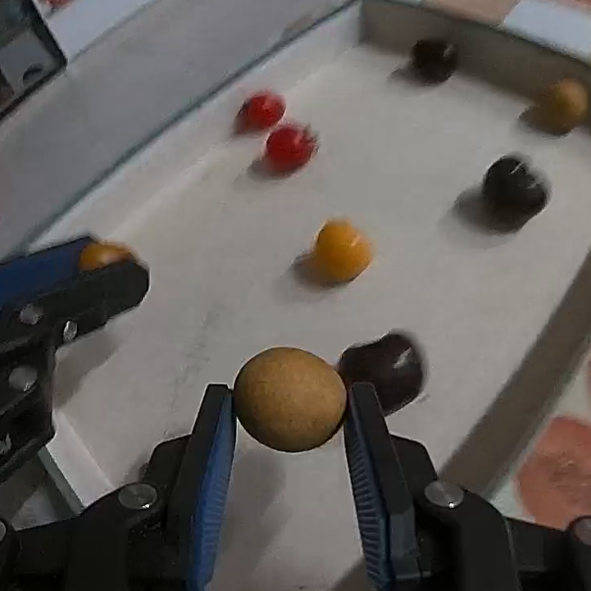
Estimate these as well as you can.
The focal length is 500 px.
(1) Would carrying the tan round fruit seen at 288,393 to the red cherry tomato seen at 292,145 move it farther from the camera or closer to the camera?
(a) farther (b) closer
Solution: a
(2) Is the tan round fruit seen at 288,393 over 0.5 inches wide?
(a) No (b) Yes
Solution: b
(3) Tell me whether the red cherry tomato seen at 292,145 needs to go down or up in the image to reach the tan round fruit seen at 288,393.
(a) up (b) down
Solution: b
